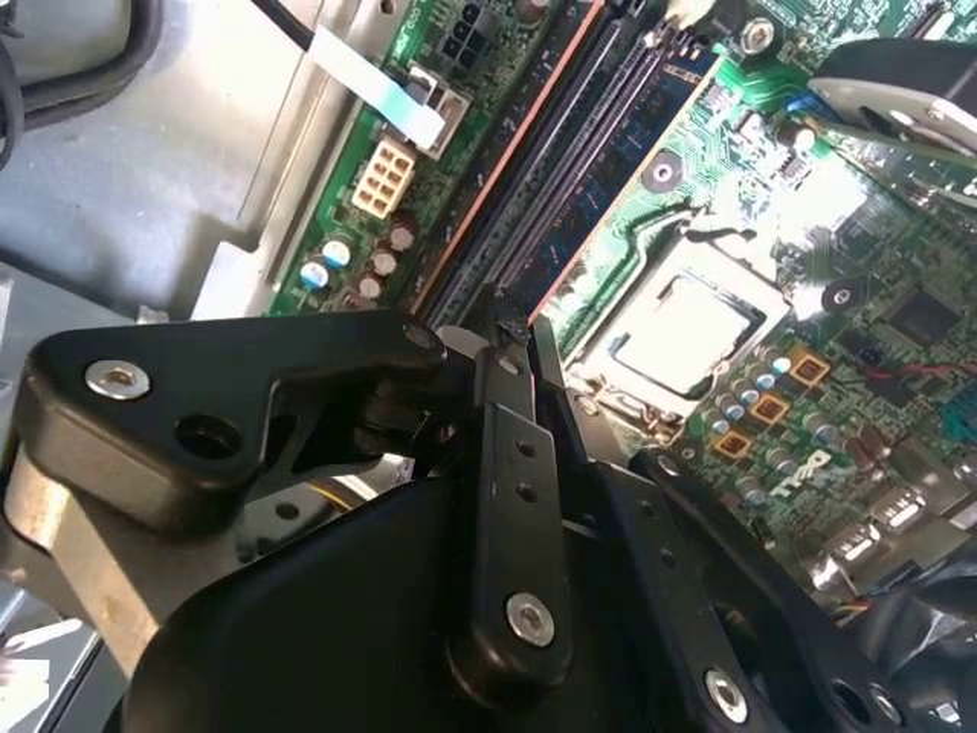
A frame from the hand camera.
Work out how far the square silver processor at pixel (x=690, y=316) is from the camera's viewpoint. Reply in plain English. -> Along the camera's viewing axis, the square silver processor at pixel (x=690, y=316) is 19.2 cm out.
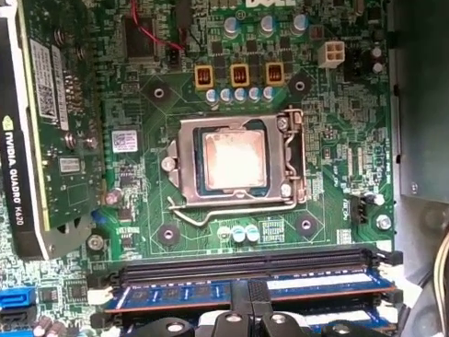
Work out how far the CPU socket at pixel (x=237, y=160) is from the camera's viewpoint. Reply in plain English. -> Along the camera's viewing axis, the CPU socket at pixel (x=237, y=160) is 19.1 cm out.
